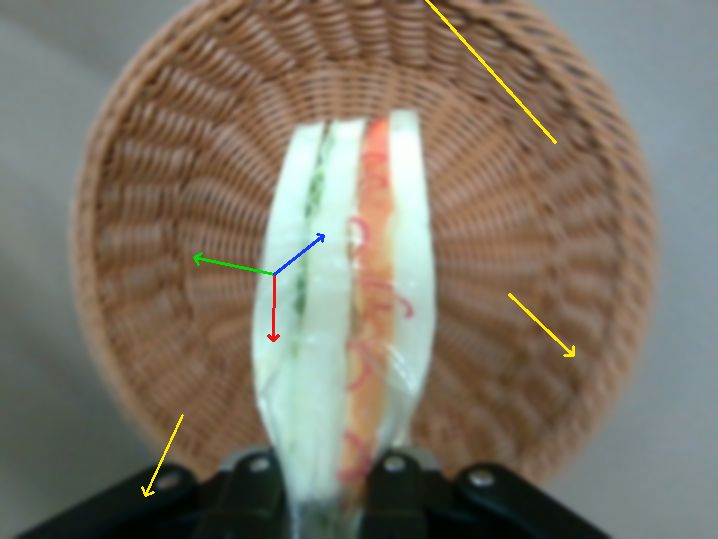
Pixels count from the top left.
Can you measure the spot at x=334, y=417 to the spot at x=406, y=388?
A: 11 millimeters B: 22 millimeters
B
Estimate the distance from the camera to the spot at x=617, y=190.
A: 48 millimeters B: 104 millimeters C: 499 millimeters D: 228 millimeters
D
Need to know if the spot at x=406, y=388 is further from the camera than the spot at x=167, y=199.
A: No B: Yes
A
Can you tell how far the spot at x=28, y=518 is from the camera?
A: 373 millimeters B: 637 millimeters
A
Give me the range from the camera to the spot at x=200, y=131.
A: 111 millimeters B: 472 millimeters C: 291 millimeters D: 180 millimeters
C
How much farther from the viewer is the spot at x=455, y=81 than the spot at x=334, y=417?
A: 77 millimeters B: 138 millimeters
B
